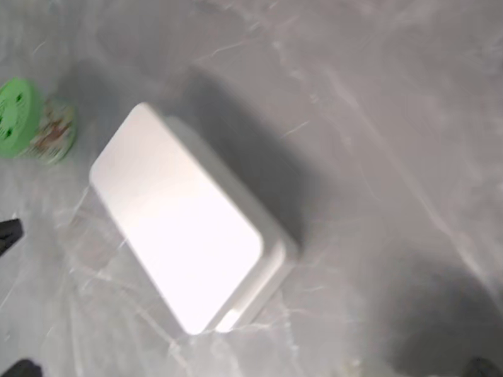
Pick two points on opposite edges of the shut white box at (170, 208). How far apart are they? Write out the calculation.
True span ≈ 14.7 cm
Edges: (109, 140), (259, 308)
Span in the image = √((259 - 109)² + (308 - 140)²) = 225 px
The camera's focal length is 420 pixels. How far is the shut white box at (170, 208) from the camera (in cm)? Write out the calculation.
Depth = focal length × true span / span in the image = 420 × 14.7 / 225 = 27.4 cm
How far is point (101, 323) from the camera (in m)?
0.335
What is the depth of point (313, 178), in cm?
27.7
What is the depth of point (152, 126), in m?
0.286
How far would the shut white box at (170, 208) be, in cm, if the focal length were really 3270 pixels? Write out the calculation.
Depth = focal length × true span / span in the image = 3270 × 14.7 / 225 = 213.6 cm
